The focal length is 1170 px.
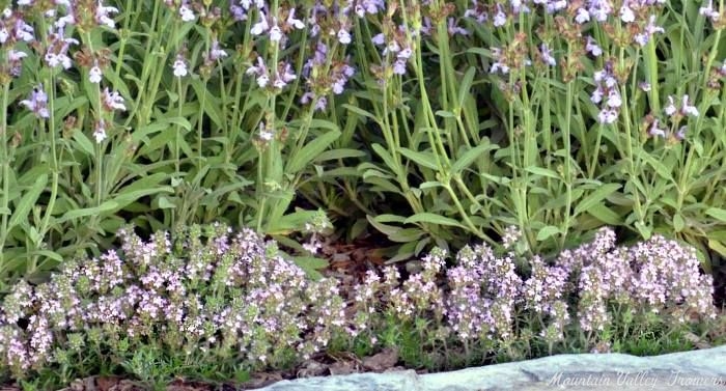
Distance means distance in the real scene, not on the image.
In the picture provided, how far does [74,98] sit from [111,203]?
0.54 meters

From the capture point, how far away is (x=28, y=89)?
14.6 feet

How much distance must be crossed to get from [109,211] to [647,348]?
6.76ft

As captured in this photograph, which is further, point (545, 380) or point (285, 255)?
point (285, 255)

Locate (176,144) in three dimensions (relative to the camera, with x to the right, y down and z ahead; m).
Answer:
(-0.72, -0.20, 4.52)

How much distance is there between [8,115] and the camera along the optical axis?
15.5 ft

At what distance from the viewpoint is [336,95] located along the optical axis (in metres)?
5.11

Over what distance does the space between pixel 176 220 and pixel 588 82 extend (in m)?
1.71

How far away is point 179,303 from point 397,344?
807 mm

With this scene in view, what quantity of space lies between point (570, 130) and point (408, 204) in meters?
0.82

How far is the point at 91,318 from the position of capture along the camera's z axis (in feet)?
13.4

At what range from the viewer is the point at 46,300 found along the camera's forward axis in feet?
13.5

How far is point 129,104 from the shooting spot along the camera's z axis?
455 centimetres

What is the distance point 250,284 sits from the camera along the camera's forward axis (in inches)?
171

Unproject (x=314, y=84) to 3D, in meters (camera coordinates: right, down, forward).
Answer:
(-0.18, -0.41, 4.39)

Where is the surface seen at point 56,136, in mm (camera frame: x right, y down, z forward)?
(-1162, -224, 4453)

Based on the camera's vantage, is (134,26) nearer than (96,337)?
No

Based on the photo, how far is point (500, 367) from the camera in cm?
394

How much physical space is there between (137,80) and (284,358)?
1.15 m

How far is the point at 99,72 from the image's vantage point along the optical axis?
3994 millimetres
